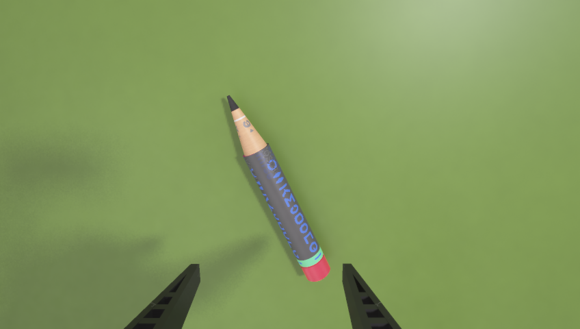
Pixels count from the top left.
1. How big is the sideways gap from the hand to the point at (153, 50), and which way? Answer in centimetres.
Roughly 7.4 centimetres to the left for the point at (153, 50).
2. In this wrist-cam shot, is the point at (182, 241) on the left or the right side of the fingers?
Left!
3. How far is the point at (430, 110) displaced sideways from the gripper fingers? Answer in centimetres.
I'd say 9.8 centimetres to the right.
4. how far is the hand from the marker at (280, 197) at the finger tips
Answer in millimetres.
65 millimetres, roughly.
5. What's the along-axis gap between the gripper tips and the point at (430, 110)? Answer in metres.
Still 0.080 metres.
